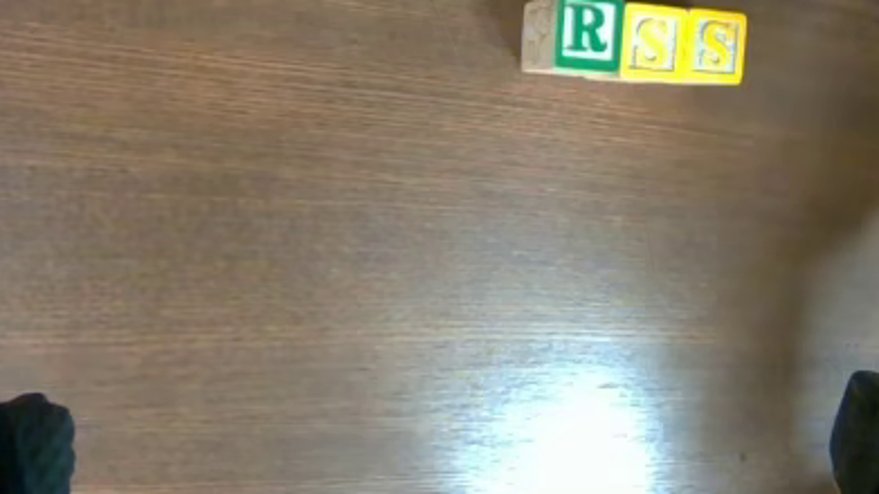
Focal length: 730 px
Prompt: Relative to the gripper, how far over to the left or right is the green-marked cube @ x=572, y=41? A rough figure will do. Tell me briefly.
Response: Approximately 2 inches to the right.

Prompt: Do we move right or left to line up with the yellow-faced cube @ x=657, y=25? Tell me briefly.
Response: Easy: right.

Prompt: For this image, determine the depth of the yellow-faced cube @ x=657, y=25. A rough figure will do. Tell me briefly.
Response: Around 12 inches.

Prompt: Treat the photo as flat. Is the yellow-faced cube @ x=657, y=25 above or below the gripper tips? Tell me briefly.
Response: The yellow-faced cube @ x=657, y=25 appears above the gripper tips in the photo.

